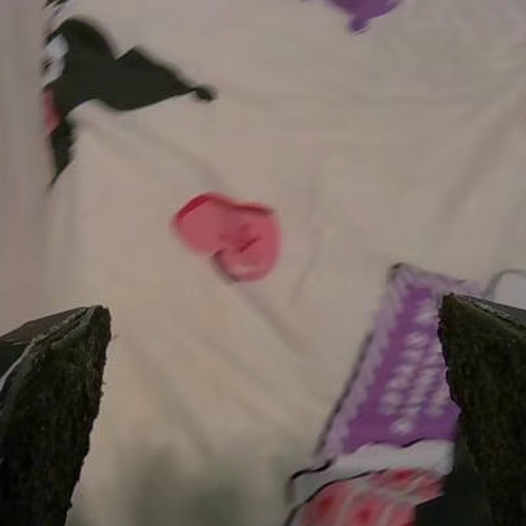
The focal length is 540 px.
Query: distance camera the pink heart at [232, 231]
Use cm.
Result: ~34.9 centimeters
Query: What length does the pink heart at [232, 231] have (cm)?
Result: ~7.2 centimeters
